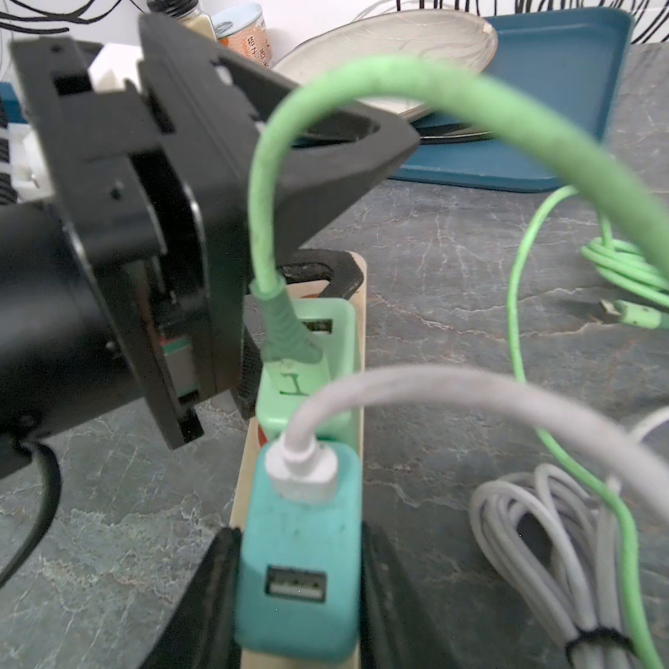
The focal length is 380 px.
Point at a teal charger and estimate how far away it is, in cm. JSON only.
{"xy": [294, 590], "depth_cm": 7.2}
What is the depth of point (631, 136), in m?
0.234
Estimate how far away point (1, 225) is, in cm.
8.4
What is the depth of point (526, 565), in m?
0.128
